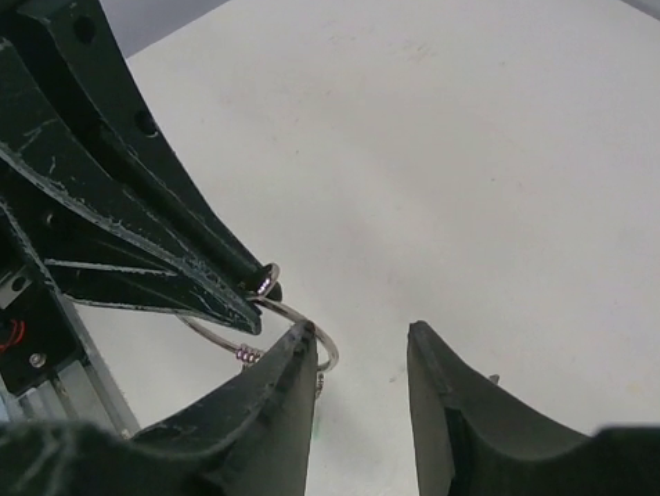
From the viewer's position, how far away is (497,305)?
46.0cm

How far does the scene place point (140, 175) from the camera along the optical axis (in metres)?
0.187

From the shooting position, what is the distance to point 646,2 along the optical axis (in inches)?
24.65

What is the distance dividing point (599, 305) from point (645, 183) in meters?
0.144

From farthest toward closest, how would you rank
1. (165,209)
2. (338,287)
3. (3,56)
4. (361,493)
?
1. (338,287)
2. (361,493)
3. (165,209)
4. (3,56)

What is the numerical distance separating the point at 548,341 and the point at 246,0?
596mm

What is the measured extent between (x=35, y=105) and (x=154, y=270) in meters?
0.065

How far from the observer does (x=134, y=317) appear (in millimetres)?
516

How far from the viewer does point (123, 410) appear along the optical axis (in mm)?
470

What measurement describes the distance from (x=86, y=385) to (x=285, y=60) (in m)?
0.430

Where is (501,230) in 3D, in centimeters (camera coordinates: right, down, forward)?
(16.2, -1.6, 49.8)

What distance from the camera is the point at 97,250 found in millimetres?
200

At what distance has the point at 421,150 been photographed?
1.849 feet

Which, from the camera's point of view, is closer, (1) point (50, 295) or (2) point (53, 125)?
(2) point (53, 125)

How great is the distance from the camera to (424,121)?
0.584 m

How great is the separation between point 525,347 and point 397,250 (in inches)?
5.71

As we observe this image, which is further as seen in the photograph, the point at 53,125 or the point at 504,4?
the point at 504,4

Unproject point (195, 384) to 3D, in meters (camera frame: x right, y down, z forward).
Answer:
(-0.116, 0.118, 0.470)

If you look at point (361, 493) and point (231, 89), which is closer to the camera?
point (361, 493)

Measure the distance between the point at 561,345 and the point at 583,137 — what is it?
0.231 metres

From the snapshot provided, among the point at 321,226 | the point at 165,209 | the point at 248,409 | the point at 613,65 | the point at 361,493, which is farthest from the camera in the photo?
the point at 613,65

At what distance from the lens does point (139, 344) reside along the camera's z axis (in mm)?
500

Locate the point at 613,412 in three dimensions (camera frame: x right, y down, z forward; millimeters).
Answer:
(221, 128, 398)
